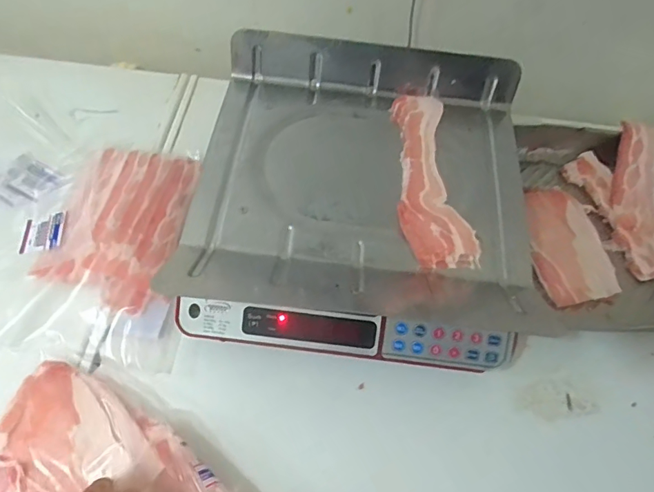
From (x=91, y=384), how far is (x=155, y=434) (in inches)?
3.32

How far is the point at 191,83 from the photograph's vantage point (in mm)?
715

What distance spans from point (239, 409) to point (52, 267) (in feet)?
0.87

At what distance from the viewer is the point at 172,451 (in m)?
0.42

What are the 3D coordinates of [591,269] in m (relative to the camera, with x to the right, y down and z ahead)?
(0.326, 0.029, 0.573)

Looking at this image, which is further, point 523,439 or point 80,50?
point 80,50

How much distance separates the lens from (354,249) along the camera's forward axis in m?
0.46

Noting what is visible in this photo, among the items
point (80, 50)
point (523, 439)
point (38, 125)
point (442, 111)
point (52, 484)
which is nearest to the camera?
point (52, 484)

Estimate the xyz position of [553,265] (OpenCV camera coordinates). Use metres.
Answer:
(0.279, 0.023, 0.573)

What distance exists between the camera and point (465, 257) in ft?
1.50

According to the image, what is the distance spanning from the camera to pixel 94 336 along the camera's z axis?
499 mm

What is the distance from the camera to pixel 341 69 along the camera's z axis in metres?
0.56

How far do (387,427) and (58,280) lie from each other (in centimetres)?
39.4

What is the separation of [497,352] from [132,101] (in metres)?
0.61

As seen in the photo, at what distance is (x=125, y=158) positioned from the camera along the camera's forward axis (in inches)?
23.52

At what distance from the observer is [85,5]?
75.6cm

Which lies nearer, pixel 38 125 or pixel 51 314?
pixel 51 314

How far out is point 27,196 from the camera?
57.7 cm

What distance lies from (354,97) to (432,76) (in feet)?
0.32

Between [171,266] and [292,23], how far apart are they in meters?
0.47

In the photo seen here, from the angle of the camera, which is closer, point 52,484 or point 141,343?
point 52,484

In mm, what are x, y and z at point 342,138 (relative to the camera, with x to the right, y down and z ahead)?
(18, -126, 545)

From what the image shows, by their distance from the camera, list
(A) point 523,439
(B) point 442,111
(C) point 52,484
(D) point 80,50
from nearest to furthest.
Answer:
(C) point 52,484 < (A) point 523,439 < (B) point 442,111 < (D) point 80,50
